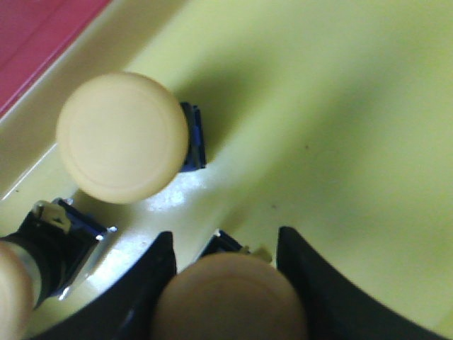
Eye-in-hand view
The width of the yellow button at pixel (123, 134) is 0.037 metres.
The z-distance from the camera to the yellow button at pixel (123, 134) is 0.101 metres.
